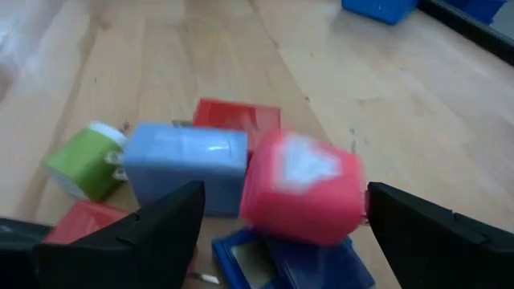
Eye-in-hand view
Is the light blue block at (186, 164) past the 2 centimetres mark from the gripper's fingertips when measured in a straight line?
yes
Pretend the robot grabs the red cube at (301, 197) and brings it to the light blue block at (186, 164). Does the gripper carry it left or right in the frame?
left
